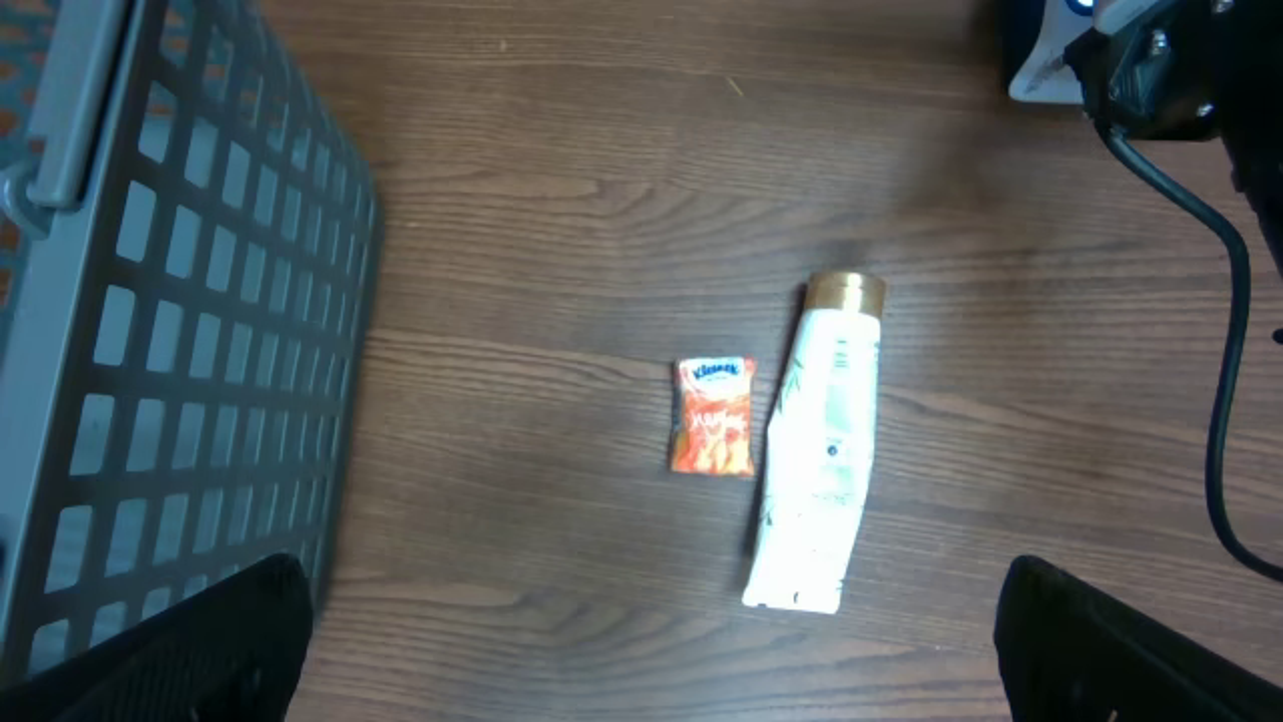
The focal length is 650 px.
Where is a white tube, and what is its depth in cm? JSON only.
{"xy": [826, 408], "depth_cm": 39.8}
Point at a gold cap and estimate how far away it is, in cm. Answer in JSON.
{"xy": [838, 289], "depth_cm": 41.1}
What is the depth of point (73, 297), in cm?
19.0
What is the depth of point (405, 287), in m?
0.457
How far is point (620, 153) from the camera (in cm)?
46.3
